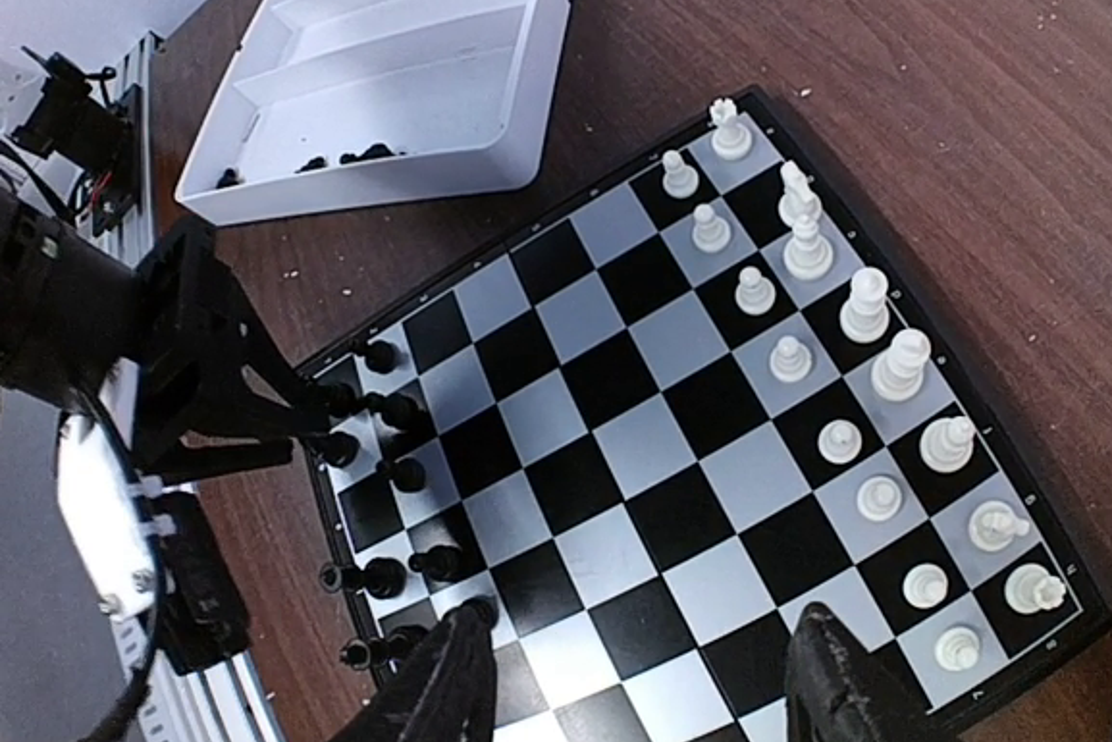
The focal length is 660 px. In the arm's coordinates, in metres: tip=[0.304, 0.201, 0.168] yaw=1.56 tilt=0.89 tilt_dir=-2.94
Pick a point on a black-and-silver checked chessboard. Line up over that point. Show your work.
Black-and-silver checked chessboard: at (631, 486)
Going straight down, the gripper lands at: (737, 602)
Error right in the picture: about -0.039 m
Error up in the picture: about 0.046 m
Picture right, in the arm's axes = (cos(yaw), sin(yaw)) = (cos(1.56), sin(1.56)) = (0.011, 1.000)
Picture up, in the arm's axes = (-sin(yaw), cos(yaw)) = (-1.000, 0.011)
Move = error right * picture right + error up * picture up = -0.039 * (0.011, 1.000) + 0.046 * (-1.000, 0.011) = (-0.046, -0.038) m
New position = tip + move = (0.304, 0.201) + (-0.046, -0.038) = (0.258, 0.163) m
Distance to move = sqrt((-0.046)^2 + (-0.038)^2) = 0.060 m
Lined up already (within 0.02 m)? 0.060 >= 0.02, so no
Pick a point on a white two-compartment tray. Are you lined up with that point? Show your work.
White two-compartment tray: at (465, 27)
Going straight down, the gripper lands at: (737, 602)
Error right in the picture: about -0.133 m
Error up in the picture: about 0.307 m
Picture right, in the arm's axes = (cos(yaw), sin(yaw)) = (cos(1.56), sin(1.56)) = (0.011, 1.000)
Picture up, in the arm's axes = (-sin(yaw), cos(yaw)) = (-1.000, 0.011)
Move = error right * picture right + error up * picture up = -0.133 * (0.011, 1.000) + 0.307 * (-1.000, 0.011) = (-0.308, -0.130) m
New position = tip + move = (0.304, 0.201) + (-0.308, -0.130) = (-0.004, 0.071) m
Distance to move = sqrt((-0.308)^2 + (-0.130)^2) = 0.334 m
Lined up (within 0.02 m)? 0.334 >= 0.02, so no
